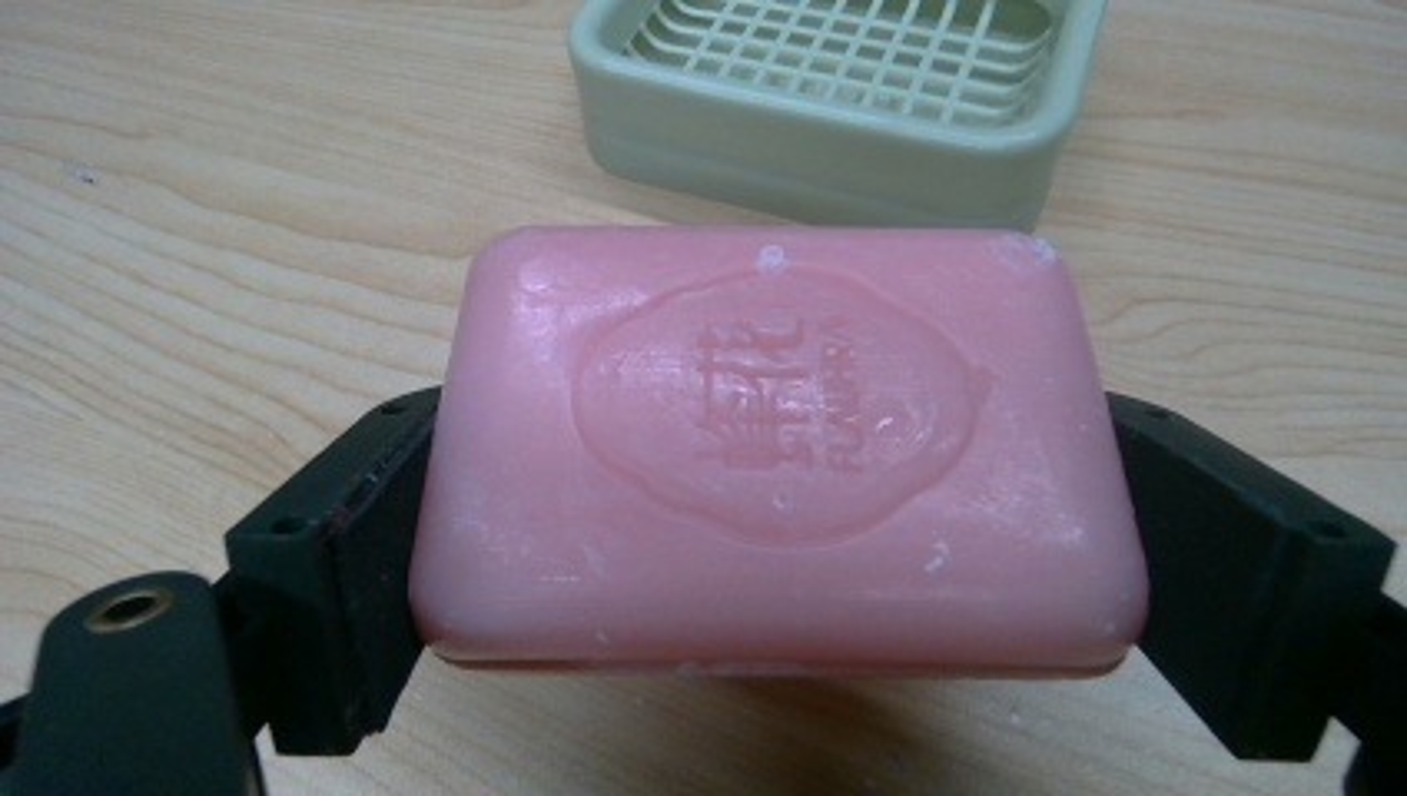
[INFO] the pink rectangular soap bar width estimate (cm): 5.0
[INFO] true length of the pink rectangular soap bar (cm): 7.2
